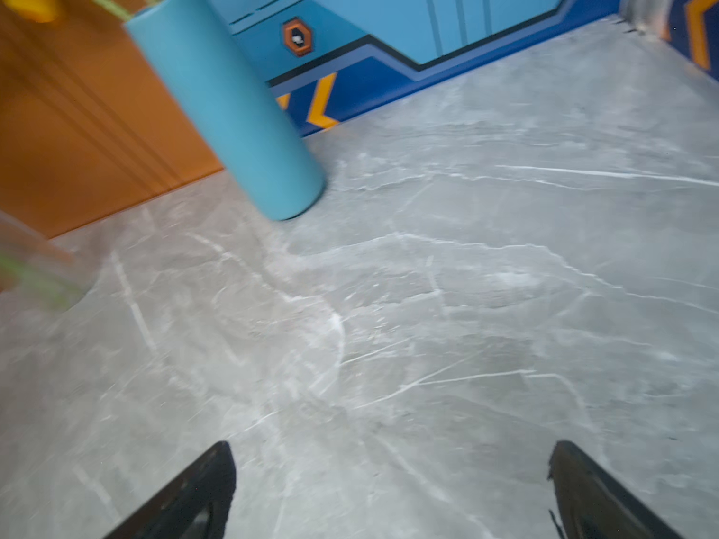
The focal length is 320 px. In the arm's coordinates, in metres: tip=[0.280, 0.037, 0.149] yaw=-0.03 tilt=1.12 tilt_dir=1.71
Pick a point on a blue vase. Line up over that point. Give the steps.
Blue vase: pixel (233, 109)
Going straight down, the gripper lands at: (464, 488)
Offset right in the image ≈ -0.162 m
Offset up in the image ≈ 0.292 m
Image right, in the arm's axes = (cos(yaw), sin(yaw)) = (cos(-0.03), sin(-0.03)) = (1.000, -0.030)
Image up, in the arm's axes = (-sin(yaw), cos(yaw)) = (0.030, 1.000)
Move = offset right × image right + offset up × image up = -0.162 × (1.000, -0.030) + 0.292 × (0.030, 1.000) = (-0.153, 0.297) m
New position = tip + move = (0.280, 0.037) + (-0.153, 0.297) = (0.127, 0.334) m
Distance to move = √((-0.153)² + 0.297²) = 0.334 m
Lined up before the move (within 0.02 m)? 0.334 ≥ 0.02, so no
